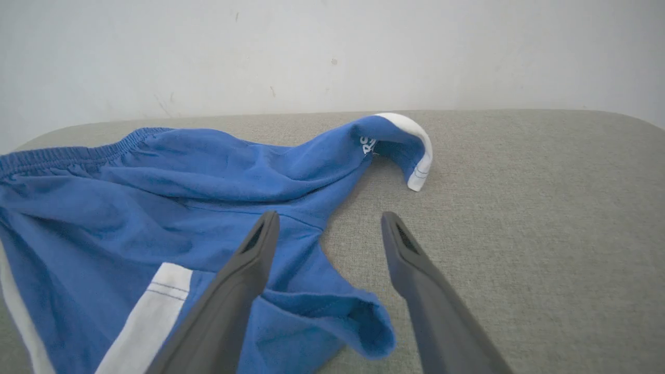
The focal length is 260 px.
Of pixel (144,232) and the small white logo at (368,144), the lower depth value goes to pixel (144,232).
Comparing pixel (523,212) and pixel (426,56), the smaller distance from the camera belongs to pixel (523,212).
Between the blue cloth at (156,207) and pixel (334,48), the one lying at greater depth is pixel (334,48).
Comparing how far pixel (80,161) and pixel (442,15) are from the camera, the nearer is pixel (80,161).
